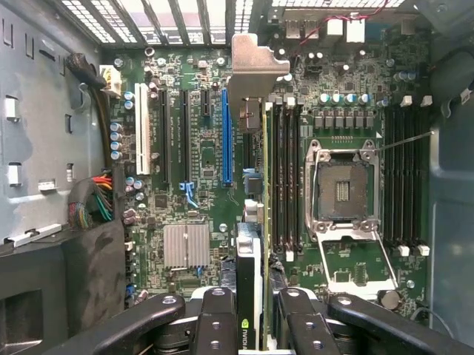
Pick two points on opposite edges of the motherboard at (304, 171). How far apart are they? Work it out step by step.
True span ≈ 30.5 cm
Edge pixels: (124, 171), (426, 171)
Span in pixels = 426 - 124 = 302 px
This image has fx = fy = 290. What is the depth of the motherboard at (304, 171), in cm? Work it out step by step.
Distance from the camera = focal length * true span / span in pixels = 290 * 30.5 / 302 = 29.3 cm
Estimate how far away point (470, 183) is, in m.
0.249
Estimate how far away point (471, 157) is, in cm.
24.9
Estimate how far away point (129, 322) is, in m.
0.084
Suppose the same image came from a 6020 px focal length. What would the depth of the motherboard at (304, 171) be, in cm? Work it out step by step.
Distance from the camera = focal length * true span / span in pixels = 6020 * 30.5 / 302 = 608.0 cm
